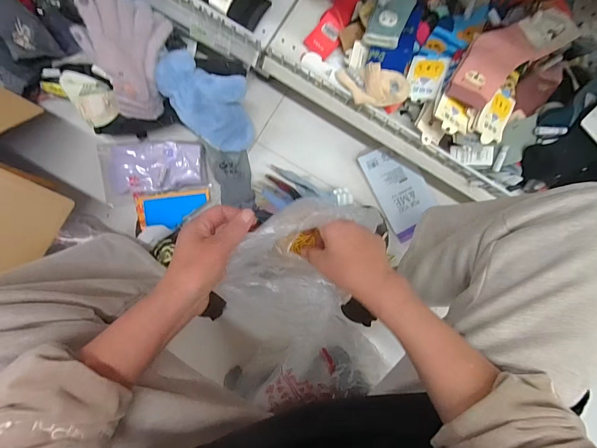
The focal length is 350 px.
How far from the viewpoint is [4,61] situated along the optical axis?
63.3 cm

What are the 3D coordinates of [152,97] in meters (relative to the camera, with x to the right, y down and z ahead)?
(-0.258, -0.224, 0.613)

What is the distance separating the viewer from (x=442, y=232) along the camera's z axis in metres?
0.549

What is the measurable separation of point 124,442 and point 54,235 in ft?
1.276

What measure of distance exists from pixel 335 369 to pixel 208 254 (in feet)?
0.988

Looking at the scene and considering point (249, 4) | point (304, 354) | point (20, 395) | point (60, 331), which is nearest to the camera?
point (20, 395)

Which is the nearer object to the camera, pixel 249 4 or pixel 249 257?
pixel 249 257

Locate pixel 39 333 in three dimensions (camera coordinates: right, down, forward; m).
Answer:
(-0.228, 0.096, 0.304)

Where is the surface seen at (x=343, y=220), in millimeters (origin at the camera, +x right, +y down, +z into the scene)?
(53, -4, 404)

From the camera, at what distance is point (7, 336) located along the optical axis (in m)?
0.287

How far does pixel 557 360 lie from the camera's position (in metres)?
0.338

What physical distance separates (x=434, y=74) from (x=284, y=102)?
33.0cm

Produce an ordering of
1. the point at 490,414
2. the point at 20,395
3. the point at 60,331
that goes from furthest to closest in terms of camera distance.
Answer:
the point at 60,331
the point at 490,414
the point at 20,395

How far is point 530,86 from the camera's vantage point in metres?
0.618

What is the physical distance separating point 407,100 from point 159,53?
17.60 inches

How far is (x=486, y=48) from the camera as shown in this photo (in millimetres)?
567

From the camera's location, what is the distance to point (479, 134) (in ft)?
1.965

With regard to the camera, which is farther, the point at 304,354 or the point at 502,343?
the point at 304,354

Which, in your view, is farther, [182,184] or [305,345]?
[182,184]

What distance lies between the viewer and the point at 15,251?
536 mm

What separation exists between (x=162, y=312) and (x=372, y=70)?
535 mm

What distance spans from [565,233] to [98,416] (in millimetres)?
450

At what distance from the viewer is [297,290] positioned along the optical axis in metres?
0.446
